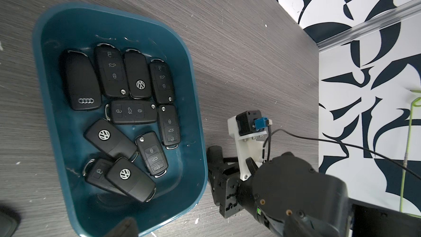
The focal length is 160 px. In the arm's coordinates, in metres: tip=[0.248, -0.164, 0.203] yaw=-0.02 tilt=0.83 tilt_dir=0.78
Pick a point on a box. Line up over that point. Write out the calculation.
Box: at (53, 123)
Where the gripper would land: (141, 186)
Error right in the image ≈ -0.086 m
Error up in the image ≈ 0.066 m
Image right, in the arm's axes = (cos(yaw), sin(yaw)) = (cos(-0.02), sin(-0.02)) = (1.000, -0.020)
Image up, in the arm's axes = (-sin(yaw), cos(yaw)) = (0.020, 1.000)
Move = error right × image right + error up × image up = -0.086 × (1.000, -0.020) + 0.066 × (0.020, 1.000) = (-0.085, 0.068) m
New position = tip + move = (0.248, -0.164) + (-0.085, 0.068) = (0.163, -0.096) m
Length of the move = √((-0.085)² + 0.068²) = 0.109 m
Lined up to begin with (within 0.02 m)? 0.109 ≥ 0.02, so no
